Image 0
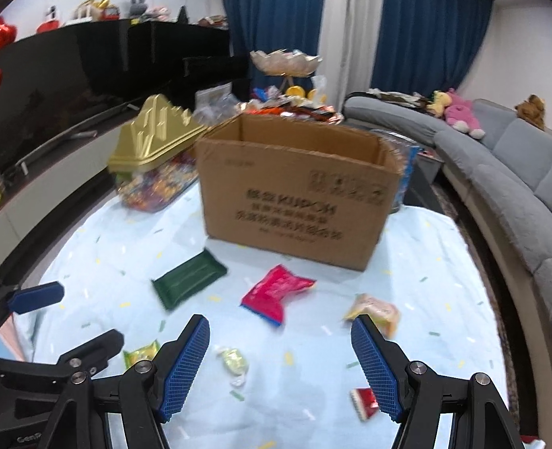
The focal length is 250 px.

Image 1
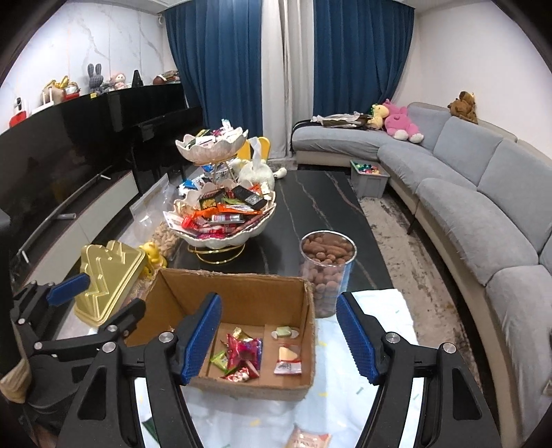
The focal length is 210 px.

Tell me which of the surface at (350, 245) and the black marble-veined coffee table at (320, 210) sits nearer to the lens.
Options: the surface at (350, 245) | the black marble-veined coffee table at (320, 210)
the surface at (350, 245)
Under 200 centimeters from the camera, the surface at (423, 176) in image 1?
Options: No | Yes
Yes
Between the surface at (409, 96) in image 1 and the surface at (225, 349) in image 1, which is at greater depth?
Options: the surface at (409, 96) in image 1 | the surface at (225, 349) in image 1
the surface at (409, 96) in image 1
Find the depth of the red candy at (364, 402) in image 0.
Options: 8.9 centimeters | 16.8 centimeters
16.8 centimeters
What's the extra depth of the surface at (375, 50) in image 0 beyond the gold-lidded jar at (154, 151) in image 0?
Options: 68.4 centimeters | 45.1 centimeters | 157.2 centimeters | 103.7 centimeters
157.2 centimeters
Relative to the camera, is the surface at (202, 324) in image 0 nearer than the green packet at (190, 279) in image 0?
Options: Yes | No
Yes
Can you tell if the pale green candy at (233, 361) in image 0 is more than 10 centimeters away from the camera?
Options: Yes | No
Yes
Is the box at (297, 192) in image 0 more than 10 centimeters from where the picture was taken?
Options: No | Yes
Yes
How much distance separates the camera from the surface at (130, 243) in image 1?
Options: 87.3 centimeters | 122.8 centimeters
122.8 centimeters
